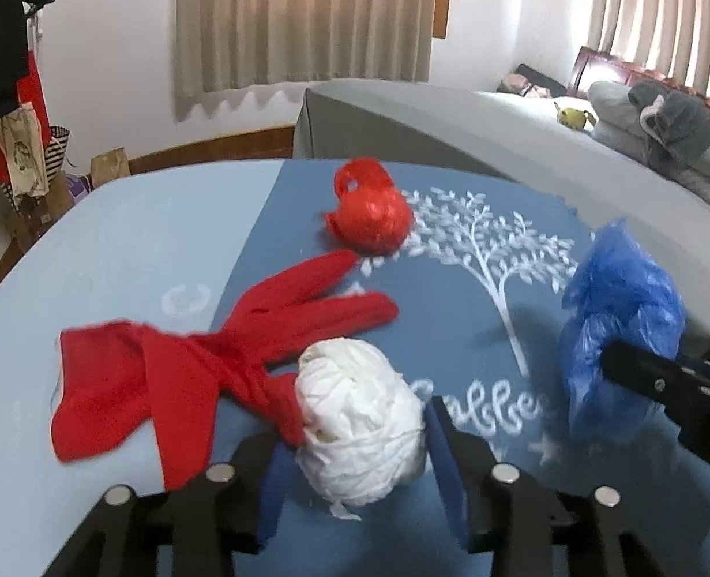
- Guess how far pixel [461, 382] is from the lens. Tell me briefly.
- 163 millimetres from the camera.
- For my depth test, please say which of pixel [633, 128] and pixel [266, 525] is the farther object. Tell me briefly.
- Pixel [633, 128], by depth.
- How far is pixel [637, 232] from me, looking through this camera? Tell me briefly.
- Approximately 455 millimetres.
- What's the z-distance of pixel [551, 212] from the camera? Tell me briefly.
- Somewhere near 336 millimetres.
